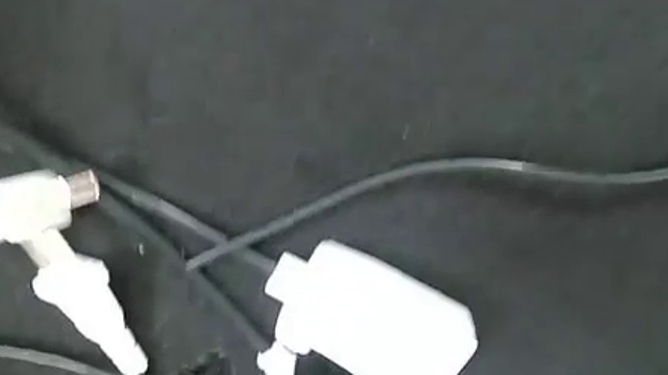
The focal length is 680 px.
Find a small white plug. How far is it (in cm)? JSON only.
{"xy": [27, 205], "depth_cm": 17.2}
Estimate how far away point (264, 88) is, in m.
0.174
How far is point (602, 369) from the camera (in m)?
0.209
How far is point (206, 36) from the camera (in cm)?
16.9
